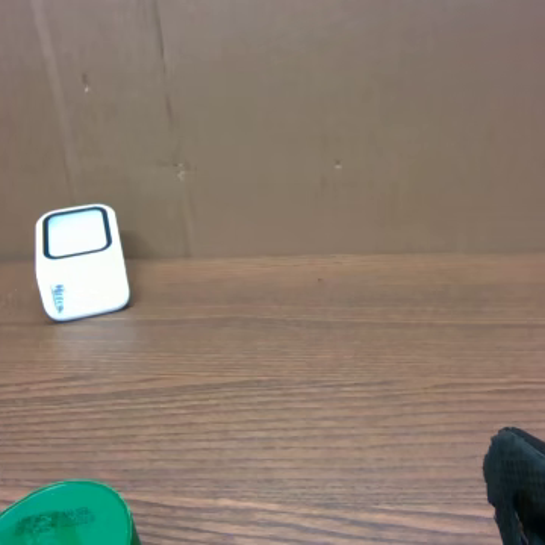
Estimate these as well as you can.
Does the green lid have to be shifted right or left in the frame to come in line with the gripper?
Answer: Right
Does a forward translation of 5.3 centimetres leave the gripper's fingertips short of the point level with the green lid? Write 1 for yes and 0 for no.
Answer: 1
